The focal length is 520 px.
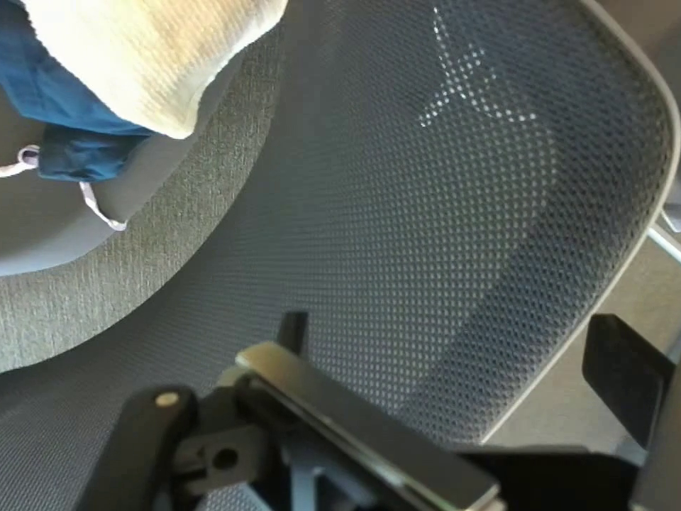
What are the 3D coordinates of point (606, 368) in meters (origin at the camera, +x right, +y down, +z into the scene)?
(0.077, 0.033, 0.150)

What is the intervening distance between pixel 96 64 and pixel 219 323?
6.79 inches

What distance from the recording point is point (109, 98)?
0.33 meters

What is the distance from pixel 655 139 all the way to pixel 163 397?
0.14m

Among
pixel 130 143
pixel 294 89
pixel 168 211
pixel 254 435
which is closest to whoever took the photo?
pixel 254 435

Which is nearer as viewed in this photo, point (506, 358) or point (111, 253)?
point (506, 358)

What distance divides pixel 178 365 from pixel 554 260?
265 mm

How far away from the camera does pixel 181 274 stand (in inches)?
16.34

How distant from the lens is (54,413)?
38.1cm

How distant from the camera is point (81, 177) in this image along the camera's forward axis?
47.0cm

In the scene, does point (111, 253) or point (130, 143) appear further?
point (111, 253)

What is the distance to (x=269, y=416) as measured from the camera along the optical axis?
100 mm

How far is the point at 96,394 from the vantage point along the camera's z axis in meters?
0.38

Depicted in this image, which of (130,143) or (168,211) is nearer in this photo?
(130,143)

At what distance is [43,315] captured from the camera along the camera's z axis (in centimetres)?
140.4

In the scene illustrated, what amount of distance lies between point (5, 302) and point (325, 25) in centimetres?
138.0

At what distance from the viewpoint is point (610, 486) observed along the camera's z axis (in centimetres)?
8.4

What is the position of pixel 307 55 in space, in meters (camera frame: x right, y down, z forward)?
(-0.020, -0.119, 0.312)

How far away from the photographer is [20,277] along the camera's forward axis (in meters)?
1.33

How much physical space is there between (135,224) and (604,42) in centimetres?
133.4

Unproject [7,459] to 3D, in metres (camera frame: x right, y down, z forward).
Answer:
(-0.233, 0.143, 0.368)

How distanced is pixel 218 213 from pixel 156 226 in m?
0.16

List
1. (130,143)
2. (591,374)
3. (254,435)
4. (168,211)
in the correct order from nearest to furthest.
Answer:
(254,435), (591,374), (130,143), (168,211)
